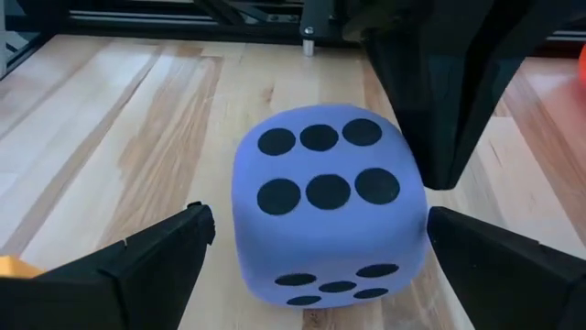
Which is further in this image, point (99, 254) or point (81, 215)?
point (81, 215)

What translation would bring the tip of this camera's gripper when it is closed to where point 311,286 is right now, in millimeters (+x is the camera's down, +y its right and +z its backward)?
(31, -3, -13)

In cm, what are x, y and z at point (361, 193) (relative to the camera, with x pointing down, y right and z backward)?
(1.0, 2.5, -11.1)

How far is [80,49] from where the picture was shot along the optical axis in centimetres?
33.7

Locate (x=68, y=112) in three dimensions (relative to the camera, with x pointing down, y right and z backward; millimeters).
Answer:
(-49, -206, -270)

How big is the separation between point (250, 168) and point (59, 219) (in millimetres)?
166

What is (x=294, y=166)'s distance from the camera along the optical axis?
0.119 metres

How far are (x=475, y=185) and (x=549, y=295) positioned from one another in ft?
0.576

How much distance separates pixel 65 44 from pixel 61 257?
28.2 centimetres

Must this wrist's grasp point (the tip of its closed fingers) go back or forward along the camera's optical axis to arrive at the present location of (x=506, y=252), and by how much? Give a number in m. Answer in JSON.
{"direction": "back", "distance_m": 0.037}

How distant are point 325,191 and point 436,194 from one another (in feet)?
0.444

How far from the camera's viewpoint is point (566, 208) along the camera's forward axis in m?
0.205

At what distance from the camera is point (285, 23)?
32.9 centimetres

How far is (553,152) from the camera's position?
9.36 inches

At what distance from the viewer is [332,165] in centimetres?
11.8

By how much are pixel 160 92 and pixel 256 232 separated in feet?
0.762

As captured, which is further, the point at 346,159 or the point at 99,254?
the point at 346,159

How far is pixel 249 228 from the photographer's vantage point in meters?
0.112

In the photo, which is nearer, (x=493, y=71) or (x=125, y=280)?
(x=125, y=280)

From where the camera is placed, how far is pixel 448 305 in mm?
166

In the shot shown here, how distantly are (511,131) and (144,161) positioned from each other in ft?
1.000

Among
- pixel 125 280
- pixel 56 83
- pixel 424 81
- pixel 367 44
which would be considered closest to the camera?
pixel 125 280

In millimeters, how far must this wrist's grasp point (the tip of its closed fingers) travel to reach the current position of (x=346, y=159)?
26

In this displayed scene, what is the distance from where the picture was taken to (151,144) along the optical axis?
0.244 metres

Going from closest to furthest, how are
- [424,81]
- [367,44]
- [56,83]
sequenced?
1. [424,81]
2. [367,44]
3. [56,83]

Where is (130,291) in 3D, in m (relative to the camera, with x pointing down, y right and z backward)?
(0.027, -0.035, -0.063)

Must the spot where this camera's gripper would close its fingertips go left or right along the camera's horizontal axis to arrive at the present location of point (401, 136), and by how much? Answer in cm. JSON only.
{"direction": "right", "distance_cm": 3.3}
